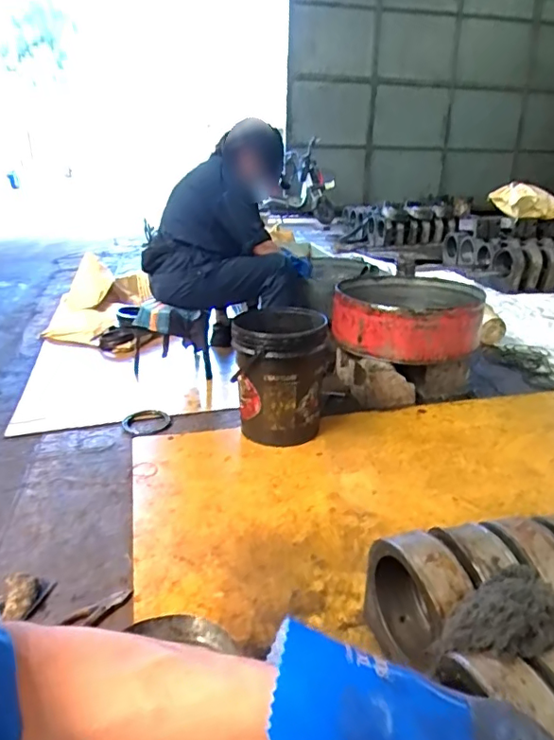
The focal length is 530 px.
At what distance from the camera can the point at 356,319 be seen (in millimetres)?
1979

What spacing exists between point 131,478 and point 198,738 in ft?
4.360

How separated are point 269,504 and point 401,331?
81.7 centimetres

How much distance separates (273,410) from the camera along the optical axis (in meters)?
1.683

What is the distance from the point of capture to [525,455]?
1696 millimetres

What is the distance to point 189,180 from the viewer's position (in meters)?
2.035

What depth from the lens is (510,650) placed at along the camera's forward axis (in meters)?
0.701

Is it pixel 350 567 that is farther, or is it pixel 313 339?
pixel 313 339

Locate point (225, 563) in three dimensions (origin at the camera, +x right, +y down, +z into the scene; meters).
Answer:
(-0.121, 0.453, 1.233)

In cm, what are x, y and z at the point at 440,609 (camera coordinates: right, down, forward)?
(25.2, 37.0, 81.3)

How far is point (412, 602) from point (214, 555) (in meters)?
0.479

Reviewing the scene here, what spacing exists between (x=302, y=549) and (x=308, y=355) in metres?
0.564

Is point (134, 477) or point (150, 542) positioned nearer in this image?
point (150, 542)

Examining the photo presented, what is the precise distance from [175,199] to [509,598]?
1.835m

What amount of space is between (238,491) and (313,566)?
362 mm

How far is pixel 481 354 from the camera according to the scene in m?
2.643

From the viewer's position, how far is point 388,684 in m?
0.316

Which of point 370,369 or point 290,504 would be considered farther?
point 370,369

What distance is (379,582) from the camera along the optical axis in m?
1.043

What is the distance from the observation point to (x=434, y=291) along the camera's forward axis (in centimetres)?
238.6

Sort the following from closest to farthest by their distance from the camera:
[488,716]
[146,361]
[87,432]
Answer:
[488,716] → [87,432] → [146,361]

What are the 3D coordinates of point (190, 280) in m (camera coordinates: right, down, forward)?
(-0.349, -0.360, 2.124)

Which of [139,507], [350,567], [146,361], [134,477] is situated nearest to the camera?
[350,567]
